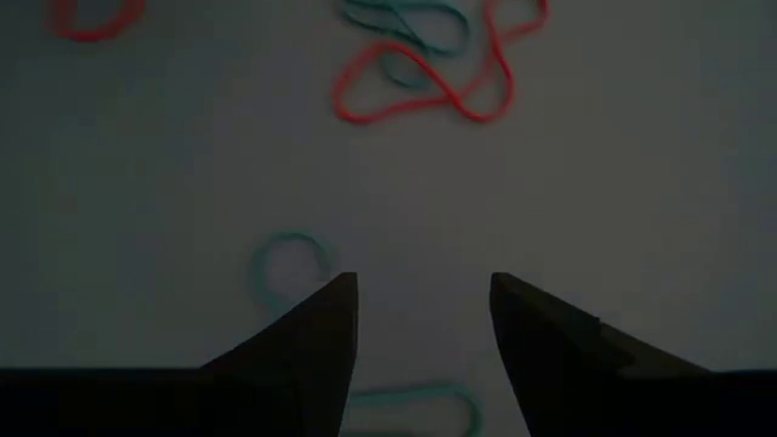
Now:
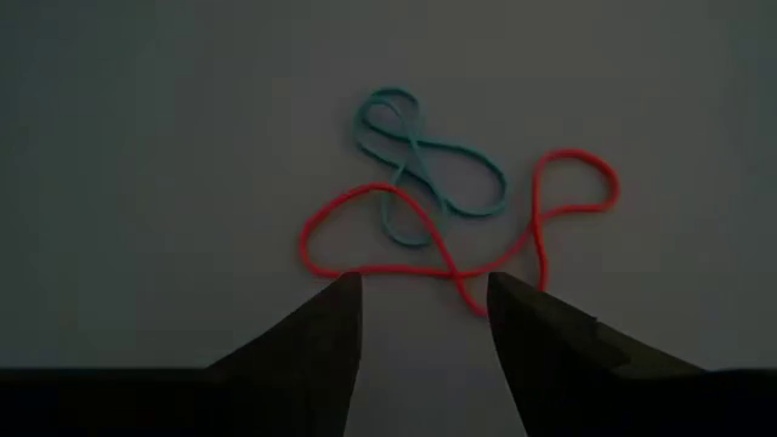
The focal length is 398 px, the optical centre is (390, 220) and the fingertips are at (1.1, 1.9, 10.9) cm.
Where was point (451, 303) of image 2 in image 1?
[455, 119]
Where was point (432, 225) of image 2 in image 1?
[427, 65]
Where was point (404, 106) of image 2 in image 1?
out of view
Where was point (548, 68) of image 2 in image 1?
out of view
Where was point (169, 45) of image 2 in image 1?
out of view
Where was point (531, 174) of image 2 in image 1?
[483, 9]
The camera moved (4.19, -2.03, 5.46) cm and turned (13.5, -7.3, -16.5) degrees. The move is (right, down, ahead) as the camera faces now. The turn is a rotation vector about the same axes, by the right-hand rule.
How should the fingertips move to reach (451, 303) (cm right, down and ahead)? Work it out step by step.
In image 1: (455, 119)
Lens distortion: small
With the camera's turn undone = (455, 119) rotated by (-13.5, 7.3, 16.5) degrees = (519, 242)
Parallax in x = 519 − 451 = 68 px
Pixels from centre = 519 − 390 = 129 px
Depth = (focal length × move right − pixels from centre × move ahead) ÷ parallax = (398 × 4.19 − 129 × 5.46) ÷ 68 = (1667.62 − 704.34) ÷ 68 = 963.28 ÷ 68 = 14.2 cm
Right of the camera = (x − centre x) × depth ÷ focal length = (451 − 390) × 14.2 ÷ 398 = 2.2 cm
Down from the camera = (y − centre y) × depth ÷ focal length = (303 − 220) × 14.2 ÷ 398 = 3.0 cm
From the fingertips = (right, down, depth) − fingertips = (2.2, 3.0, 14.2) − (1.1, 1.9, 10.9) = (1.1, 1.1, 3.3) cm
Between the fingers? no
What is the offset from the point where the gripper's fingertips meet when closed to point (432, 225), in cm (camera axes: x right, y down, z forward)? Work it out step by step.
In image 1: (427, 65)
Lens distortion: small
With the camera's turn undone = (427, 65) rotated by (-13.5, 7.3, 16.5) degrees = (503, 185)
Parallax in x = 503 − 432 = 71 px
Pixels from centre = 503 − 390 = 113 px
Depth = (focal length × move right − pixels from centre × move ahead) ÷ parallax = (398 × 4.19 − 113 × 5.46) ÷ 71 = (1667.62 − 616.98) ÷ 71 = 1050.64 ÷ 71 = 14.8 cm
Right of the camera = (x − centre x) × depth ÷ focal length = (432 − 390) × 14.8 ÷ 398 = 1.6 cm
Down from the camera = (y − centre y) × depth ÷ focal length = (225 − 220) × 14.8 ÷ 398 = 0.2 cm
From the fingertips = (right, down, depth) − fingertips = (1.6, 0.2, 14.8) − (1.1, 1.9, 10.9) = (0.5, -1.7, 3.9) cm
Between the fingers? no
